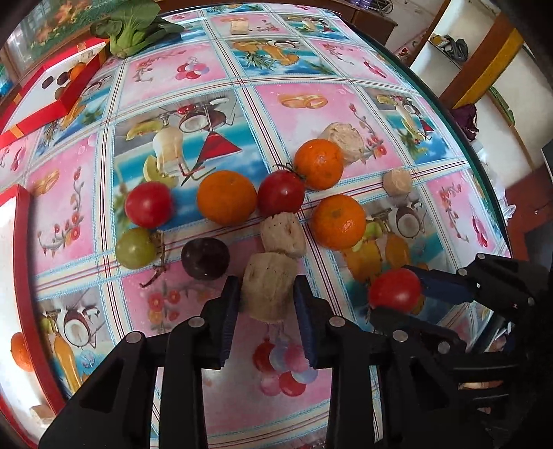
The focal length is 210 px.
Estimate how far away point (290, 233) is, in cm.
11.5
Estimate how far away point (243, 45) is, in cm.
21.8
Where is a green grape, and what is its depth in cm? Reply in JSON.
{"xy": [135, 248], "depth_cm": 10.6}
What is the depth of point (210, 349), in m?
0.068
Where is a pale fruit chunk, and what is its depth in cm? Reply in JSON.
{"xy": [281, 229], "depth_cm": 11.5}
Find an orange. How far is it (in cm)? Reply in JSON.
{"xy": [225, 197], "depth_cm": 11.4}
